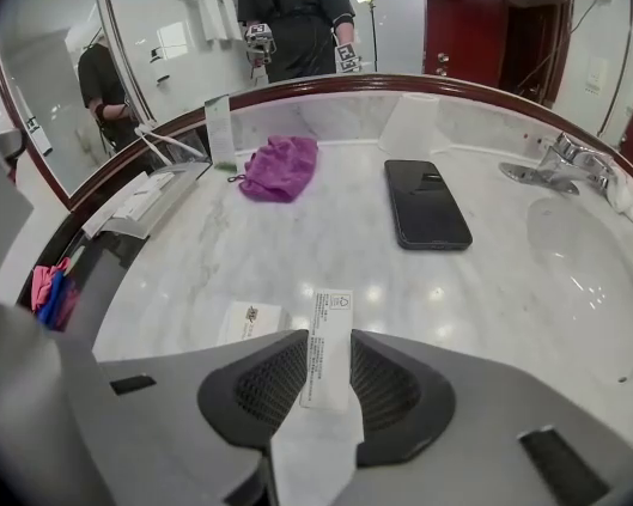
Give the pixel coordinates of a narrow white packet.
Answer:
(330, 334)

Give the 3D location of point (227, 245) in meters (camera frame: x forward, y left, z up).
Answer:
(0.213, 0.109, 0.008)

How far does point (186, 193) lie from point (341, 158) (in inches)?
11.91

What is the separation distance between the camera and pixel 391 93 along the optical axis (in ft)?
0.772

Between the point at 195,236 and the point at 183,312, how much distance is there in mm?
115

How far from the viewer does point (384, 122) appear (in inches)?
11.15

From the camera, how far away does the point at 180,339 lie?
0.497 feet

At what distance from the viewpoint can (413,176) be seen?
0.710ft

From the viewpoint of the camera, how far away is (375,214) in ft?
0.664

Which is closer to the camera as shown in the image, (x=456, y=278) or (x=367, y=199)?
(x=456, y=278)

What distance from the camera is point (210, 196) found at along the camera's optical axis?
292mm

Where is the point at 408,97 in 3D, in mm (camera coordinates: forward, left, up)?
(206, -144, 247)

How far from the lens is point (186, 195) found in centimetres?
30.2

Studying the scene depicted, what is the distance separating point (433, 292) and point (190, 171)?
0.424m

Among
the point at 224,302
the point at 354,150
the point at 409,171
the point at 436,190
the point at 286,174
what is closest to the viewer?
the point at 224,302

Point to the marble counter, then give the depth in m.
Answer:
(304,239), 0.198 m

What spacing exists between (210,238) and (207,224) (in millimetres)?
35

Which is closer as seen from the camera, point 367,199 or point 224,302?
point 224,302

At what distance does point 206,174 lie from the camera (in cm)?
35.5
